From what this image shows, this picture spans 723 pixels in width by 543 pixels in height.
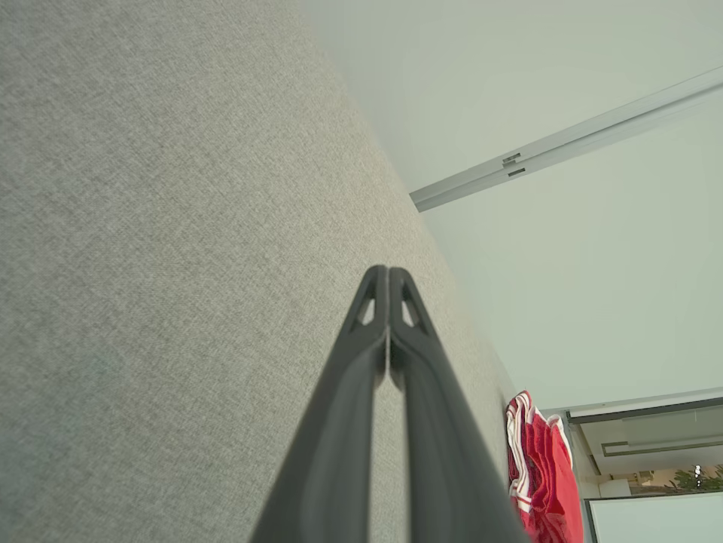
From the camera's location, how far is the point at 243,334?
0.19m

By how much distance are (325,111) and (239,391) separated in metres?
0.24

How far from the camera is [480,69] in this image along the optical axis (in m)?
0.60

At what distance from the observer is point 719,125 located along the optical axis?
0.59 metres

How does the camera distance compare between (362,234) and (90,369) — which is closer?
(90,369)

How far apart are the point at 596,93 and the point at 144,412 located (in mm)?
754

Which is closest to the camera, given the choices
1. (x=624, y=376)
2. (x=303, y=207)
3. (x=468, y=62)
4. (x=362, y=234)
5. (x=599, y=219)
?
(x=303, y=207)

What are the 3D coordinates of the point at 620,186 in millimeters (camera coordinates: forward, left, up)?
(685, -509, 166)

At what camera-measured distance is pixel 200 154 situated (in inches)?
7.37

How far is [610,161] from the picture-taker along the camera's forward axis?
66.4cm

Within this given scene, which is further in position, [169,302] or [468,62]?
[468,62]

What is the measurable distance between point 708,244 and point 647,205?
17.1cm

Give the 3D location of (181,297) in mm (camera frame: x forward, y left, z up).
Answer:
(164, 79, -11)

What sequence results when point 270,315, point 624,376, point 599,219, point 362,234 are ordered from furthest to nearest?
point 624,376 > point 599,219 > point 362,234 > point 270,315

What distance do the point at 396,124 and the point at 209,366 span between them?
629mm

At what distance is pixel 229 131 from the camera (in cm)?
20.8

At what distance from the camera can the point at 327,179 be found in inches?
11.13

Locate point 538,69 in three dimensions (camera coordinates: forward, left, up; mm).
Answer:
(582, -297, 337)

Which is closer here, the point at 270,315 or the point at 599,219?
the point at 270,315

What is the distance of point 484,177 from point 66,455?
751 millimetres

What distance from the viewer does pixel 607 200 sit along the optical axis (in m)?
0.71

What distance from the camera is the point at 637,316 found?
849mm

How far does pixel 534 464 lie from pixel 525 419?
2.55 inches
